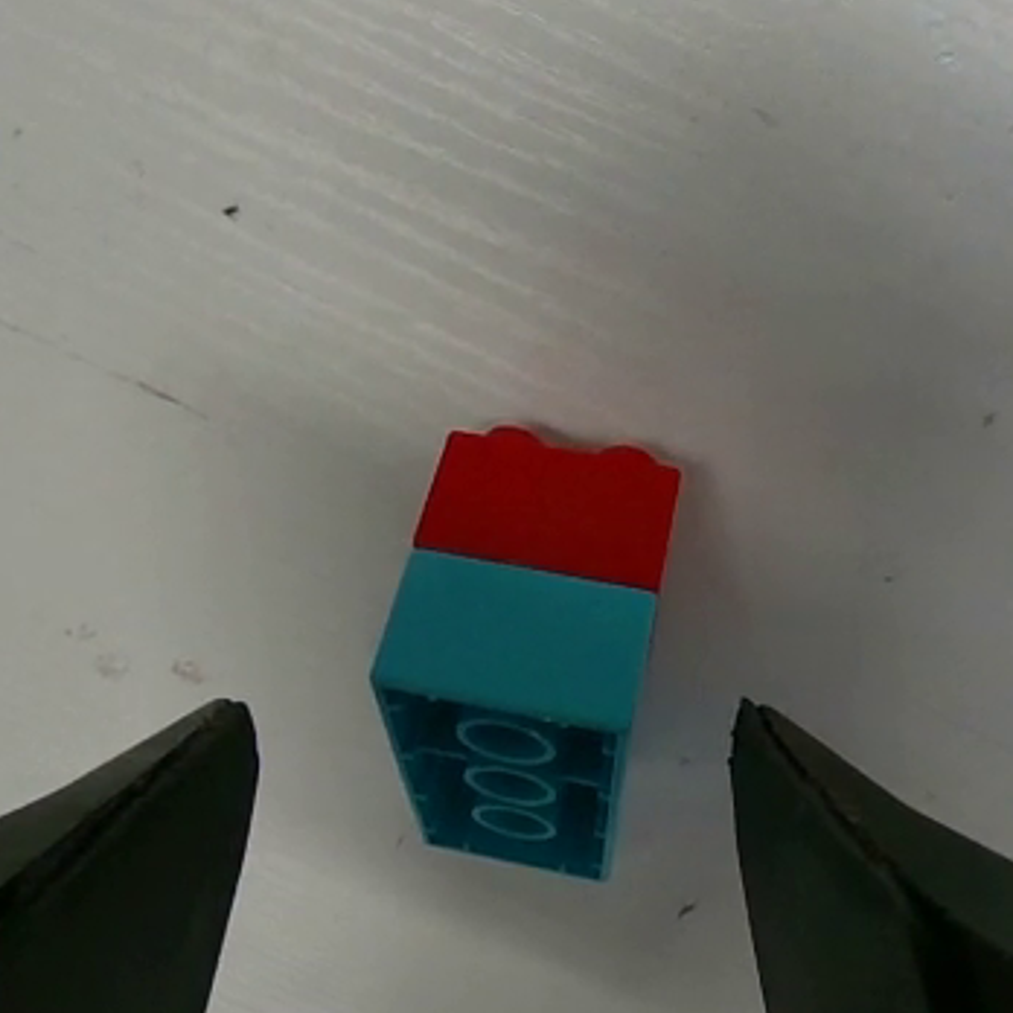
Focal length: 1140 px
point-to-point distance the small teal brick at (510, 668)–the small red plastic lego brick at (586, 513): 2.4 cm.
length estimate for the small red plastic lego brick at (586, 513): 3.2 cm.
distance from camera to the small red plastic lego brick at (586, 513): 14.9 cm.
